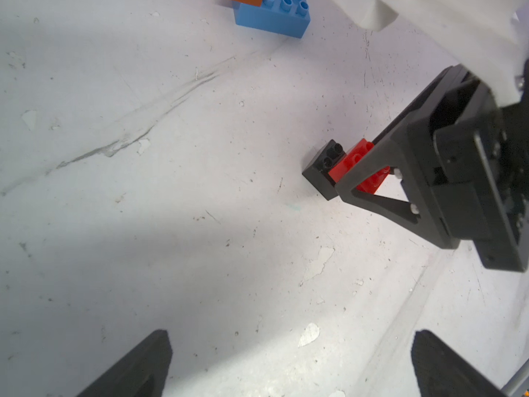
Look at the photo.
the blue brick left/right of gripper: left
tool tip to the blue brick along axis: 19.4 cm
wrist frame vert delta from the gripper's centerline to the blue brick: up by 12.4 cm
